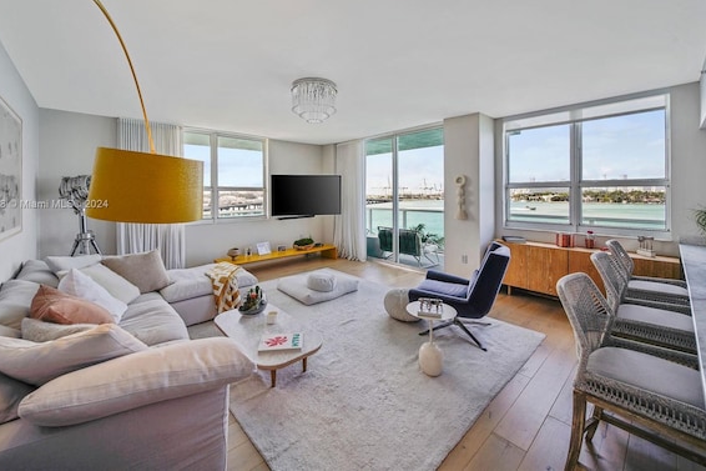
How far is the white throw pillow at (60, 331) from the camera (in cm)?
145.4
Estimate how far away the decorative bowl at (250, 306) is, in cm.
260.9
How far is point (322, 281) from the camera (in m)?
3.730
